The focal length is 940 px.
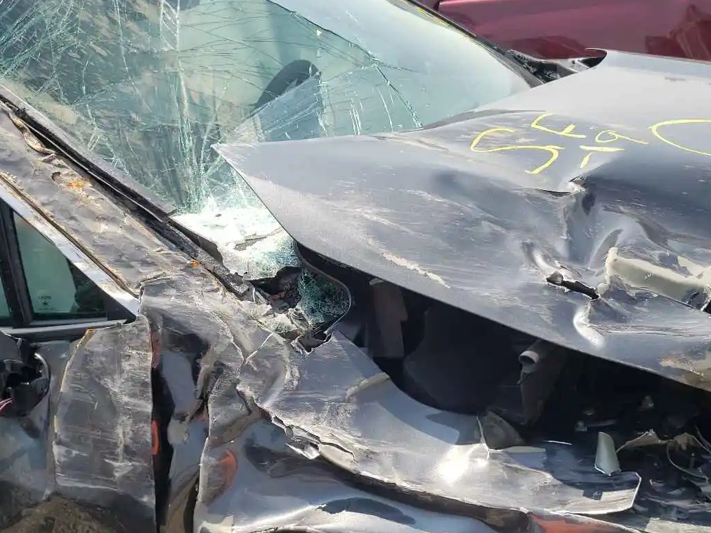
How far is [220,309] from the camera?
161 centimetres

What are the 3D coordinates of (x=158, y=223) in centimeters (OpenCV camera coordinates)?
(-37, -8, 180)

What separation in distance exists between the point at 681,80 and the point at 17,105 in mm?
1783

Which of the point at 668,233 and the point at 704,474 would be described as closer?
the point at 704,474

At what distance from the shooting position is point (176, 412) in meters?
1.51

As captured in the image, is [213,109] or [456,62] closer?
[213,109]

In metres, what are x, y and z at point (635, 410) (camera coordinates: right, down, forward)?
(0.48, 0.25, 1.58)

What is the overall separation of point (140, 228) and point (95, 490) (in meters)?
0.49

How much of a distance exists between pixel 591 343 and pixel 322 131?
102 cm

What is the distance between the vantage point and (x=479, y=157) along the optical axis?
200cm

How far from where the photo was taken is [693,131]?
214 centimetres

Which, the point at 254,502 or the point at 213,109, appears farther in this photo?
the point at 213,109

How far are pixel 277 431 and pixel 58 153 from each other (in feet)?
2.44

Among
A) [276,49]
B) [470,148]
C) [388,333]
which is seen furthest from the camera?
[276,49]

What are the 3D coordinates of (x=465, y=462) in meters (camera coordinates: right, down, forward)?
(0.17, 0.31, 1.44)

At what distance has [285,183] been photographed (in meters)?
1.77

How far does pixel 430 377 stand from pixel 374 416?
18 centimetres

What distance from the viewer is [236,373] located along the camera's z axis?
152cm

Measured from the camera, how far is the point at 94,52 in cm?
216

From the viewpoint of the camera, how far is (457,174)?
189 cm

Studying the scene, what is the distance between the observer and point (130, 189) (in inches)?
72.4

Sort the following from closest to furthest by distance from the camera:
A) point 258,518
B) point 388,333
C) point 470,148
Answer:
point 258,518, point 388,333, point 470,148

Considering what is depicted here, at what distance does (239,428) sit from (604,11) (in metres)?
3.50
